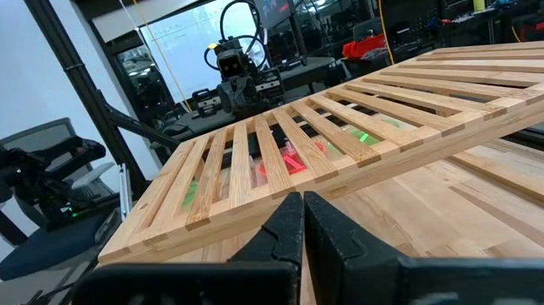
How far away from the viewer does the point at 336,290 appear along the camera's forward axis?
6.5 cm

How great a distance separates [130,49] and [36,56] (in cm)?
108.5

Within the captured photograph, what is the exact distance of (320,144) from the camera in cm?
21.8

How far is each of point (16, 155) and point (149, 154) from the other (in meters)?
2.905

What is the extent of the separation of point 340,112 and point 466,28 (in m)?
2.556

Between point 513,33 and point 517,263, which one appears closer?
point 517,263

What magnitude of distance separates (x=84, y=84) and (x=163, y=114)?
318.0 cm

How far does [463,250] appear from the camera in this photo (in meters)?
0.284

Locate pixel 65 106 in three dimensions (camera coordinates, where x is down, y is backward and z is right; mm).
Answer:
(-452, -2803, -2043)

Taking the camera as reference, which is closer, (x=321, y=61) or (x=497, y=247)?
(x=497, y=247)

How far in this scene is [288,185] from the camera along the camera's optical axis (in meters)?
0.172

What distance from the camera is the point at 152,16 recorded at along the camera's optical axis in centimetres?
348.6

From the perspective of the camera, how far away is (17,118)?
2650mm

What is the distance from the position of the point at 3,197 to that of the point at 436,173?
36.96 inches

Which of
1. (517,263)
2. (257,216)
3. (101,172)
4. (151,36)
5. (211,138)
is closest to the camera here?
(517,263)

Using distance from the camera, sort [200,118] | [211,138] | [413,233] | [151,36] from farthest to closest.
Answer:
[151,36]
[200,118]
[211,138]
[413,233]

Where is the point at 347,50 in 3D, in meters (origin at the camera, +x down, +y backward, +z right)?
(-1.040, -2.886, 0.768)

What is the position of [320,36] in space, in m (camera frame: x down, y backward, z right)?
(-1.476, -3.583, 0.620)

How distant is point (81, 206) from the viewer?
82.3 cm

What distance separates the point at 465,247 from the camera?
285mm

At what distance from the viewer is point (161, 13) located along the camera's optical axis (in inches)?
136.77

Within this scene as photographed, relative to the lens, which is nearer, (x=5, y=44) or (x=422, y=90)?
(x=422, y=90)
